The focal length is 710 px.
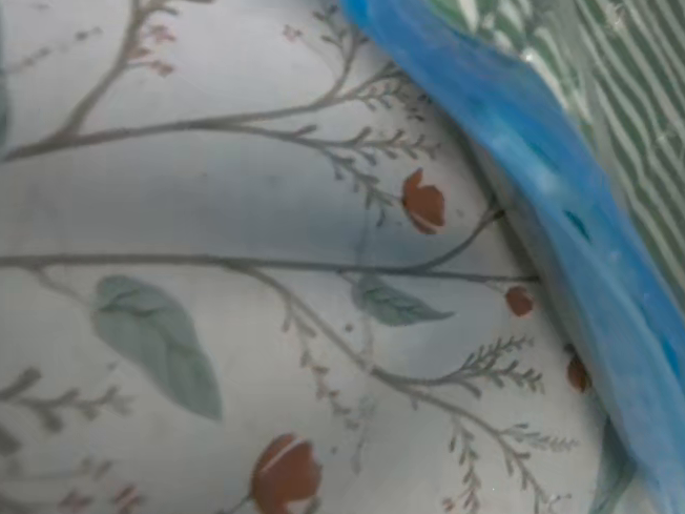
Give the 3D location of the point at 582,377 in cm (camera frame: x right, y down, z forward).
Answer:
(5.6, 2.7, 15.8)

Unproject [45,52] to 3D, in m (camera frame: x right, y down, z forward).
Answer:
(-0.036, -0.025, 0.105)

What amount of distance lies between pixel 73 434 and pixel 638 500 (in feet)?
0.415

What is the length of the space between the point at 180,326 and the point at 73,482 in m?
0.022

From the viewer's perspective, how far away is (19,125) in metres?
0.102

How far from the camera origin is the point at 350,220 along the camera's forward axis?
0.128 metres

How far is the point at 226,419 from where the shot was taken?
111 mm

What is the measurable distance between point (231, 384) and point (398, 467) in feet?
0.110

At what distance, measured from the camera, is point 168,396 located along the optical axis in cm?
10.7

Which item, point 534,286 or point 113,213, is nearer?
point 113,213

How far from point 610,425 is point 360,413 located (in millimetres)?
72

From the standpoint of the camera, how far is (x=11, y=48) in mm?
103

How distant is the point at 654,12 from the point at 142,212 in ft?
0.431

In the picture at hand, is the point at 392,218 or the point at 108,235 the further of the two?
the point at 392,218

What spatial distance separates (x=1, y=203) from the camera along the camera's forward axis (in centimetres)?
10.0

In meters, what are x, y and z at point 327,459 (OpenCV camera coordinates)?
(-0.001, 0.030, 0.119)

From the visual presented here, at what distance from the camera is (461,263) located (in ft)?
0.465

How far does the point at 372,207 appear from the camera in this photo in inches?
5.15

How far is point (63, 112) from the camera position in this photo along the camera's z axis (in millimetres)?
105

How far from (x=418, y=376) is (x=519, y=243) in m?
0.040

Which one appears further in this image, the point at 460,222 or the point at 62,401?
the point at 460,222
